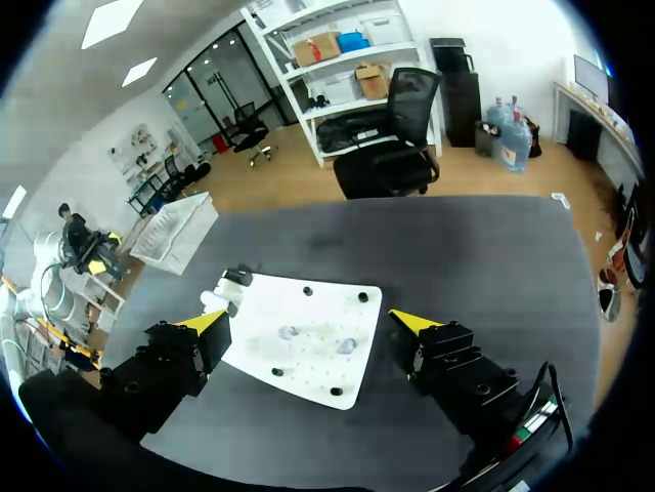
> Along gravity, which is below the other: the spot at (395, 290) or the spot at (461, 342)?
The spot at (395, 290) is lower.
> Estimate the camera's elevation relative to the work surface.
The camera is at 260 millimeters.
